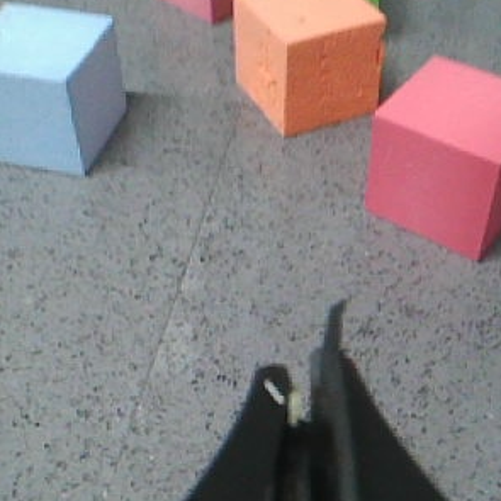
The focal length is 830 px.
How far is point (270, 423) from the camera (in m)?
0.094
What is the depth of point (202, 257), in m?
0.386
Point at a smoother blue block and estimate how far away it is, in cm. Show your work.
Position in the image: (38, 85)
Edges: (26, 167), (48, 7)
Size in the image = √((48 - 26)² + (167 - 7)²) = 162 px
Actual size ≈ 8.3 cm
Depth = focal length · actual size / size in the image = 830 · 8.3 / 162 = 42.5 cm
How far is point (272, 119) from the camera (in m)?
0.458
